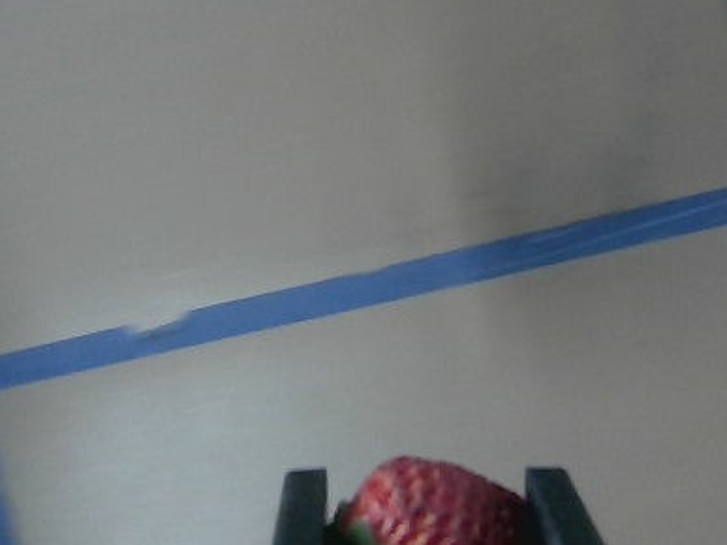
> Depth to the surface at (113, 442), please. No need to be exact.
The z-distance from the camera to the surface at (113, 442) is 248 mm.
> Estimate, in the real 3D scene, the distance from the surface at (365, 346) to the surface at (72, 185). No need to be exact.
The actual distance between the surface at (365, 346) and the surface at (72, 185) is close to 94 mm.
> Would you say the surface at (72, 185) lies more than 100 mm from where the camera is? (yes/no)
Yes
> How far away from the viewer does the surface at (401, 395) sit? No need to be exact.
Seen from the camera, the surface at (401, 395) lies at a depth of 240 mm.
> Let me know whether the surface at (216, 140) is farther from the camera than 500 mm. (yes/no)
No
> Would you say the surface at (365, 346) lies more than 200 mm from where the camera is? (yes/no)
Yes
